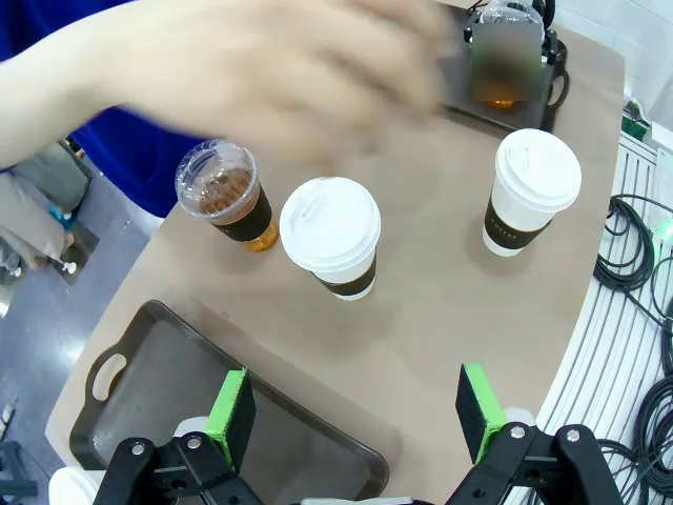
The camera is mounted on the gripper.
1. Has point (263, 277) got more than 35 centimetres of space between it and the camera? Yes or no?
yes
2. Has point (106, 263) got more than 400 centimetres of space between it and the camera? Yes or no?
no
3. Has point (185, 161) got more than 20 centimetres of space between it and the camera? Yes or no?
yes
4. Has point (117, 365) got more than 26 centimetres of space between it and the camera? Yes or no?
yes
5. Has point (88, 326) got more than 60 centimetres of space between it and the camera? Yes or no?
yes
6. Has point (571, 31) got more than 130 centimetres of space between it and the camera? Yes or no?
no
